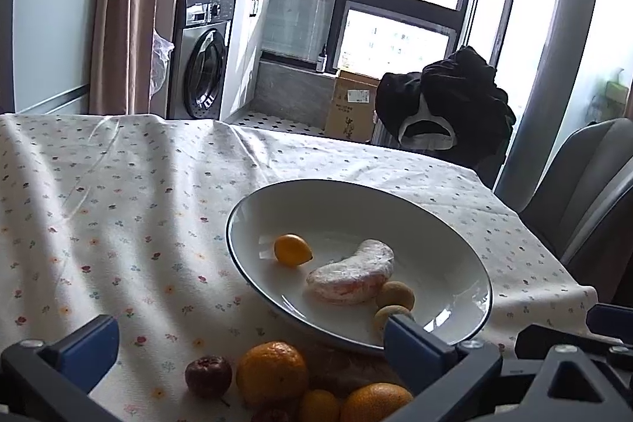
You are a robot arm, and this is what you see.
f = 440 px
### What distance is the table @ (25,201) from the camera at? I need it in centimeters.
Roughly 34.3 cm

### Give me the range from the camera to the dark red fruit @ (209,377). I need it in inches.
Roughly 8.6 in

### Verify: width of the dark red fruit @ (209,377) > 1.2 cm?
Yes

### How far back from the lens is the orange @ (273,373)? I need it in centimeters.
Roughly 21.4 cm

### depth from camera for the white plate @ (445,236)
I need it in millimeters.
Roughly 356 mm

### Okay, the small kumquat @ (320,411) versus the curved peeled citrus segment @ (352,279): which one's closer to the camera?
The small kumquat

